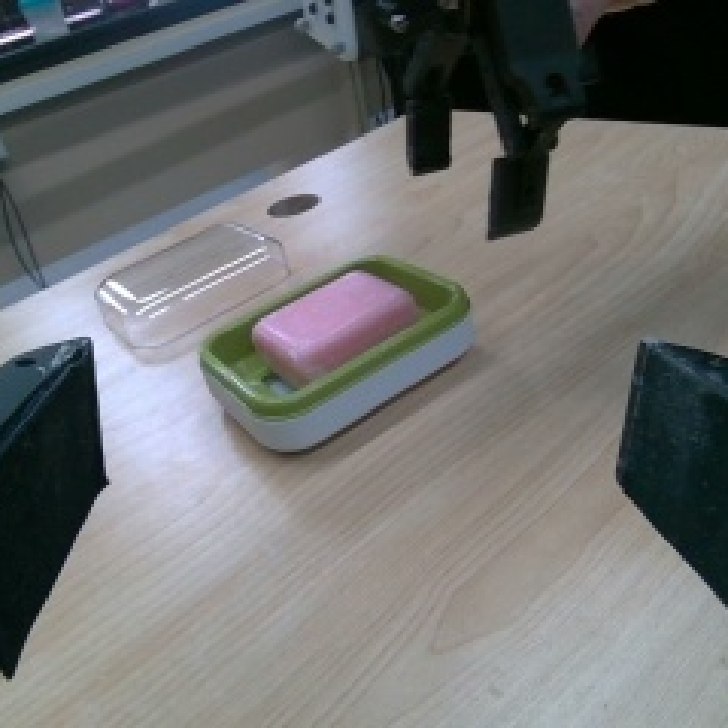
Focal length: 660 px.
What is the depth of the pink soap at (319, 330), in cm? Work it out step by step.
Real size ≈ 8.0 cm
Endpoints: (267, 361), (399, 286)
Size in pixels = √((399 − 267)² + (361 − 286)²) = 152 px
Distance from the camera = focal length × real size ÷ size in pixels = 660 × 8.0 ÷ 152 = 34.7 cm
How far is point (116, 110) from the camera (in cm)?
145.5
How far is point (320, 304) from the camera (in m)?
0.35
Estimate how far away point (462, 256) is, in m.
0.44
